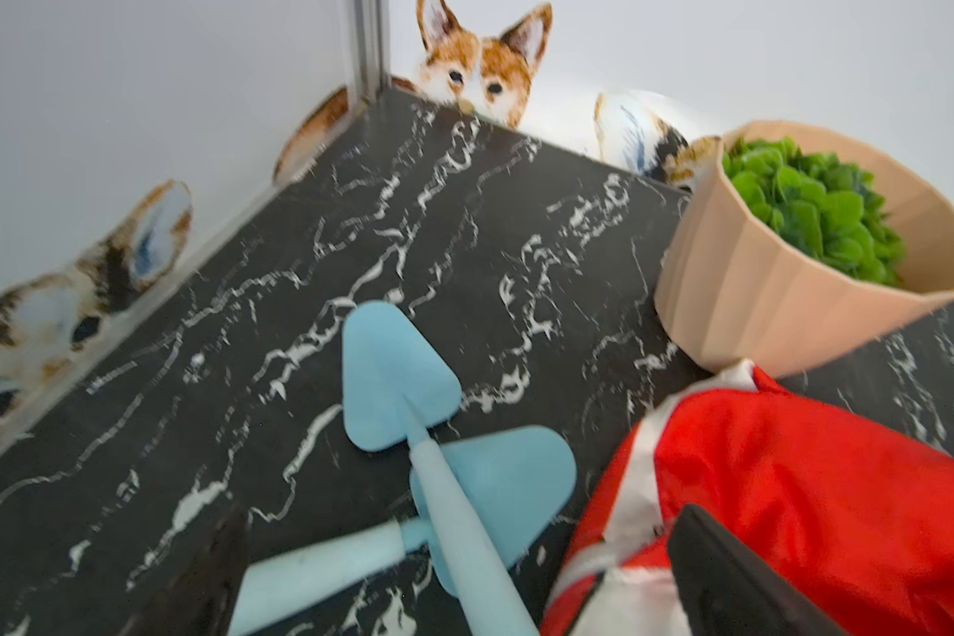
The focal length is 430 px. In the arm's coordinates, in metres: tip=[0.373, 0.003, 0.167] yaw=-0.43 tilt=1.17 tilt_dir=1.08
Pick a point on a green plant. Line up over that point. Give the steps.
Green plant: at (809, 194)
Going straight down, the gripper lands at: (423, 607)
Gap right in the picture ≈ 0.190 m
Gap up in the picture ≈ 0.160 m
Picture right, in the arm's axes = (cos(yaw), sin(yaw)) = (cos(-0.43), sin(-0.43)) = (0.909, -0.417)
Picture up, in the arm's axes = (-sin(yaw), cos(yaw)) = (0.417, 0.909)
Move = gap right × picture right + gap up × picture up = 0.190 × (0.909, -0.417) + 0.160 × (0.417, 0.909) = (0.239, 0.066) m
Target = tip + move = (0.373, 0.003) + (0.239, 0.066) = (0.612, 0.069) m
Distance to move = √(0.239² + 0.066²) = 0.248 m
Already lined up (within 0.02 m)? 0.248 ≥ 0.02, so no
